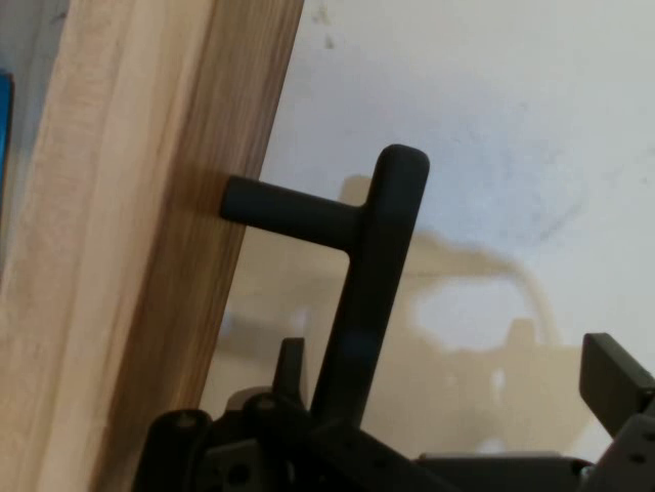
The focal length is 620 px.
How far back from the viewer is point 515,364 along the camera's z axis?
0.24 metres

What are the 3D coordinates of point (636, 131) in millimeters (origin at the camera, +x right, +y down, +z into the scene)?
(117, -43, 238)

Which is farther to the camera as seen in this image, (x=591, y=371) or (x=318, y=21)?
(x=318, y=21)

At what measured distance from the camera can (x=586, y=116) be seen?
0.24 metres

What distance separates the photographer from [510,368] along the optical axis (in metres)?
0.24

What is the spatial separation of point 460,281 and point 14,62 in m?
0.20

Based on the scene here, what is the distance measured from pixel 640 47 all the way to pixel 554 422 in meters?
0.15

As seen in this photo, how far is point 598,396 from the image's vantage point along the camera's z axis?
0.16m

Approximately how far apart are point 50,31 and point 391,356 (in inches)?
7.44

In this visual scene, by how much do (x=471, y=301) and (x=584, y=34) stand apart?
0.11 metres

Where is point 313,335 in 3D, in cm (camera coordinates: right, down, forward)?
(-0.6, 3.6, 24.8)

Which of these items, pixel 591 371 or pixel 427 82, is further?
pixel 427 82

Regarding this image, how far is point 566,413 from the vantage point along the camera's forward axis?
24.1cm

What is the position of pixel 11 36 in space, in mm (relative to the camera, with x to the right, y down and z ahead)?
(-128, -85, 253)

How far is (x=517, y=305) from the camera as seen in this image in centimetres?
24.2

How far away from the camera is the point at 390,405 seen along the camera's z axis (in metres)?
0.25

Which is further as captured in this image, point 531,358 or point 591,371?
point 531,358

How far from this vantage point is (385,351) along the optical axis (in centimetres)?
24.6

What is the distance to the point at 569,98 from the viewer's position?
239mm

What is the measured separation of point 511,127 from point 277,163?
0.09 metres

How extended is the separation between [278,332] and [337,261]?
0.04 meters
